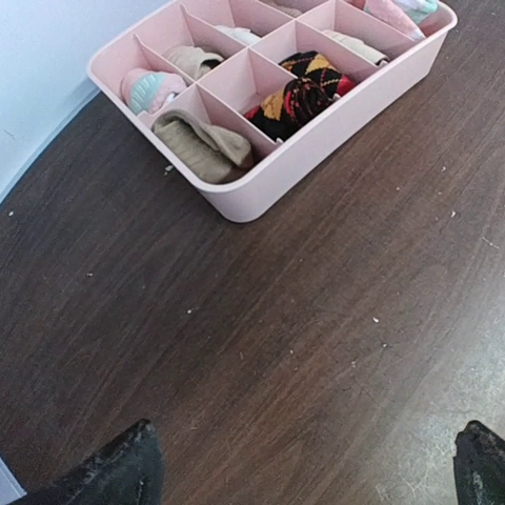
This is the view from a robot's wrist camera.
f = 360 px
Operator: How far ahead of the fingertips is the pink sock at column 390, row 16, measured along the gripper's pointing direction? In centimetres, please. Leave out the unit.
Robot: 31.8
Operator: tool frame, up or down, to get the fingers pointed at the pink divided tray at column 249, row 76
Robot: up
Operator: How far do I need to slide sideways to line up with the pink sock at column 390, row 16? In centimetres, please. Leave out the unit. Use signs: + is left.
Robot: -8.5
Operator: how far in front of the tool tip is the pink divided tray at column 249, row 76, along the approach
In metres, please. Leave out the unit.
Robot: 0.286
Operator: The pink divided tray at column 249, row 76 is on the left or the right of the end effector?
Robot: left
